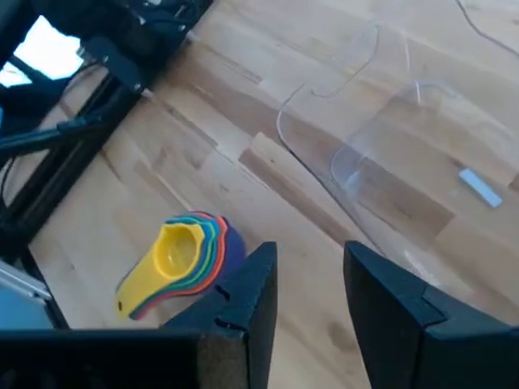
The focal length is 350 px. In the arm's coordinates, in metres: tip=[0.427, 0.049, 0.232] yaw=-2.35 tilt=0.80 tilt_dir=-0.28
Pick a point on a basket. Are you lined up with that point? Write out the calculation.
Basket: pixel (469, 141)
Where the gripper would land if it went straight down: (411, 294)
Gap right in the picture: about 0.067 m
Gap up in the picture: about 0.137 m
Picture right, in the arm's axes = (cos(yaw), sin(yaw)) = (cos(-2.35), sin(-2.35)) = (-0.703, -0.711)
Picture up, in the arm's axes = (-sin(yaw), cos(yaw)) = (0.711, -0.703)
Move = gap right * picture right + gap up * picture up = 0.067 * (-0.703, -0.711) + 0.137 * (0.711, -0.703) = (0.050, -0.144) m
Target = tip + move = (0.427, 0.049) + (0.050, -0.144) = (0.477, -0.095) m
Length of the move = sqrt(0.050^2 + (-0.144)^2) = 0.152 m
Lined up (within 0.02 m)? 0.152 >= 0.02, so no
